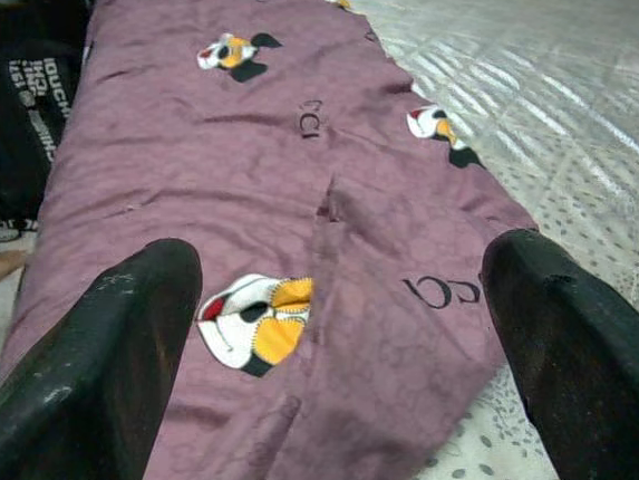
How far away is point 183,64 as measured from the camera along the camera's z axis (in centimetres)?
63.5

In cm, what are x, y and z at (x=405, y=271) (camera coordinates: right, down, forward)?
(5.8, 2.2, 30.8)

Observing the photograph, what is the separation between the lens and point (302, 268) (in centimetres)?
35.4

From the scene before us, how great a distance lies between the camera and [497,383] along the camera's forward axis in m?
0.309

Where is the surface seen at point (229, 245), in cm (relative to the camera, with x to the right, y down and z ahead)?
(-7.3, 0.4, 36.7)

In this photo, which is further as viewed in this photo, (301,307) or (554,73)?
(554,73)

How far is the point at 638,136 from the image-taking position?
1.834 ft

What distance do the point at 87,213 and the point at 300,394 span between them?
11.55 inches

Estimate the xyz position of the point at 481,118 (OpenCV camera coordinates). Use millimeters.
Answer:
(207, -154, 578)

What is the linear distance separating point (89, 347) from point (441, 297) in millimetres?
256

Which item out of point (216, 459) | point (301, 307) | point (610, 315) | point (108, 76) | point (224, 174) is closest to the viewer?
point (610, 315)

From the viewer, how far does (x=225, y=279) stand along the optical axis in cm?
34.1

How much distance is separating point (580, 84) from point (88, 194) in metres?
0.673

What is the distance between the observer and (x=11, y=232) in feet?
3.099

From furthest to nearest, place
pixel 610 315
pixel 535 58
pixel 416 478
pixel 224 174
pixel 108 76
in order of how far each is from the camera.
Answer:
1. pixel 535 58
2. pixel 108 76
3. pixel 224 174
4. pixel 416 478
5. pixel 610 315

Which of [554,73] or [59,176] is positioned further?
[554,73]

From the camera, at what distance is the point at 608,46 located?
2.545 feet

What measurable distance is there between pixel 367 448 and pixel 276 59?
0.555m

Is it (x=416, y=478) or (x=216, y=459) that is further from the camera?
(x=416, y=478)

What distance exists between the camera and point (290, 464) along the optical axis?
0.203m

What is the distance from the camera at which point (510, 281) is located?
89mm

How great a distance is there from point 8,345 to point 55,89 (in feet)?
2.435
